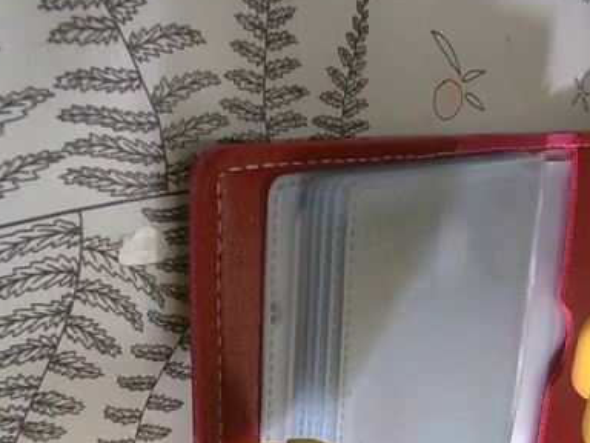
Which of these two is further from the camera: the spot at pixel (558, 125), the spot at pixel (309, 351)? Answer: the spot at pixel (558, 125)
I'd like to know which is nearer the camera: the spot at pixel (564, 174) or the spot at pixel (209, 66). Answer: the spot at pixel (209, 66)
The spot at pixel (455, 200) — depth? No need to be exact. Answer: 0.11 meters
